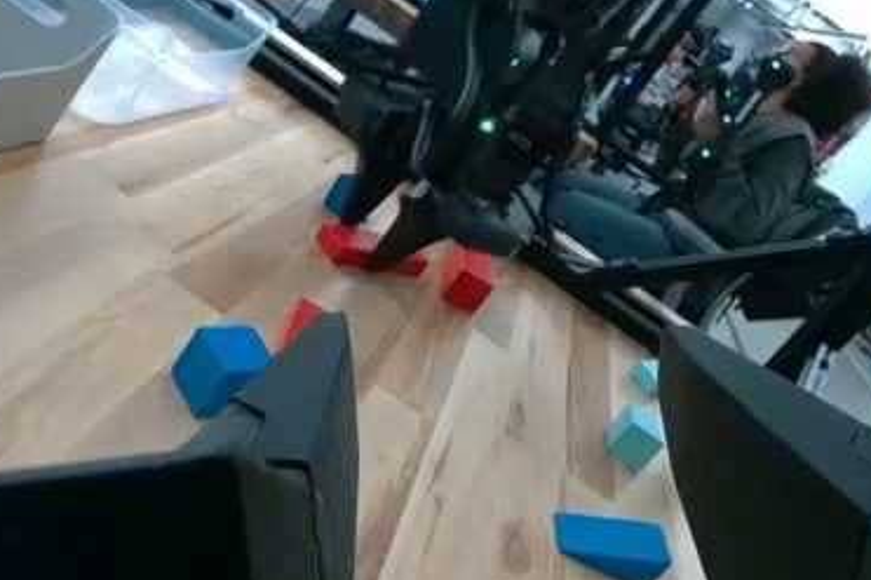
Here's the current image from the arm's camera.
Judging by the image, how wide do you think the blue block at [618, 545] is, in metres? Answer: 0.031 metres
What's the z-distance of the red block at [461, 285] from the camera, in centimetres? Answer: 59.3 centimetres
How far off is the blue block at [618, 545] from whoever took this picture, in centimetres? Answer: 42.9 centimetres
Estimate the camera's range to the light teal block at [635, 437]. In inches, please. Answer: 21.5 inches
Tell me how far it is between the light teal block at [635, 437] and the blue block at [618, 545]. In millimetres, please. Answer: 124 millimetres
